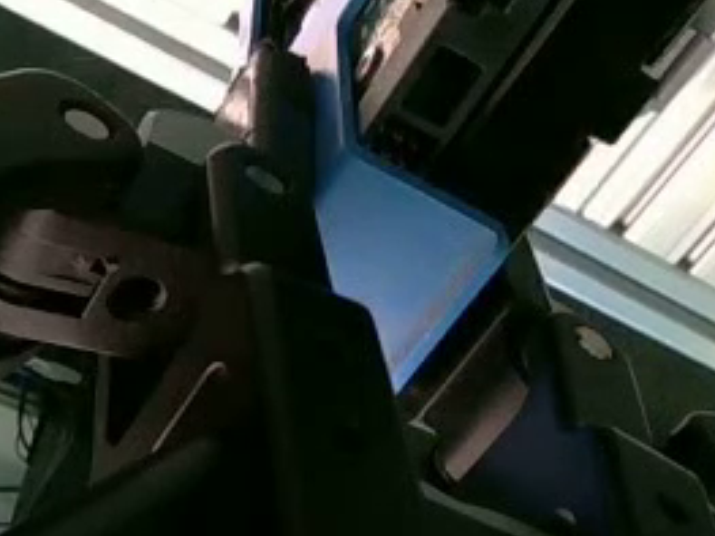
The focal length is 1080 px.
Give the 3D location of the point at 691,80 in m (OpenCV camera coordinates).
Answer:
(0.141, -0.079, 0.462)

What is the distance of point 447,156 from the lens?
0.441 ft

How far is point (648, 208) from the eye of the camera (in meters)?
0.497

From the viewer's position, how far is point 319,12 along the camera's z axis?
175 millimetres

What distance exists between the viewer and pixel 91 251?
107 mm

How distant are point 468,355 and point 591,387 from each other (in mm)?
20

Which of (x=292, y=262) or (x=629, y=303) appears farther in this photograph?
(x=629, y=303)

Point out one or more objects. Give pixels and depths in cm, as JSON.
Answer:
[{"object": "blue rail", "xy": [414, 268], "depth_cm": 13.7}]

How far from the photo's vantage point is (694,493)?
0.106m

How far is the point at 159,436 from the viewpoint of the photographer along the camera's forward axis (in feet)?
0.337

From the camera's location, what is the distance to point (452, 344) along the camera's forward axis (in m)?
0.143

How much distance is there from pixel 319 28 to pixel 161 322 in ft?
0.241

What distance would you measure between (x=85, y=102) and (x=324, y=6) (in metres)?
0.071

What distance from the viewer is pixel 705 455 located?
12.5 centimetres

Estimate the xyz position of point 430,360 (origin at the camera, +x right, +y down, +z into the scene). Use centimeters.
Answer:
(1.0, 1.2, 14.5)

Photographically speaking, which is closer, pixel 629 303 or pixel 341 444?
pixel 341 444

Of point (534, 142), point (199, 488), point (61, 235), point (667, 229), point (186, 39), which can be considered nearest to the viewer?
point (199, 488)
